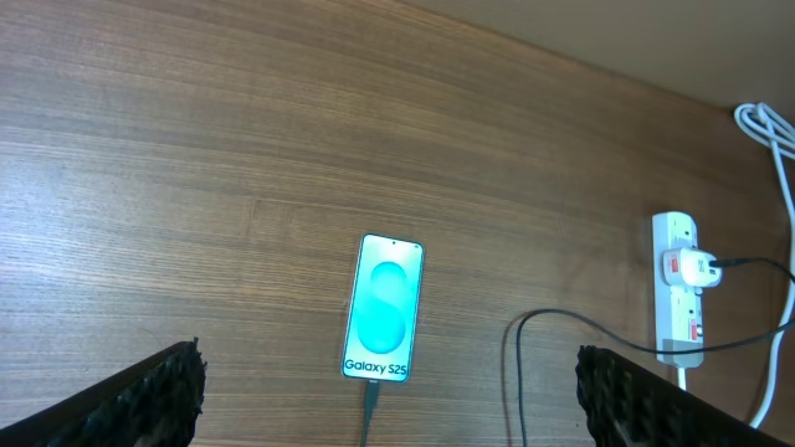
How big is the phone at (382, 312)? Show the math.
True span ≈ 14.4 cm
Edges: (374, 377), (392, 238)
Span in pixels = √((392 − 374)² + (377 − 238)²) = 140 px
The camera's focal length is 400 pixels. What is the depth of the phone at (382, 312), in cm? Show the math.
Distance = focal length × true span ÷ span in pixels = 400 × 14.4 ÷ 140 = 41.1 cm
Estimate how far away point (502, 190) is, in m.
0.51
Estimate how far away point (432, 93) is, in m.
0.50
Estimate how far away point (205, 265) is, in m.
0.38
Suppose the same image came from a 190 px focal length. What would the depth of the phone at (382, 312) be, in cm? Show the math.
Distance = focal length × true span ÷ span in pixels = 190 × 14.4 ÷ 140 = 19.5 cm
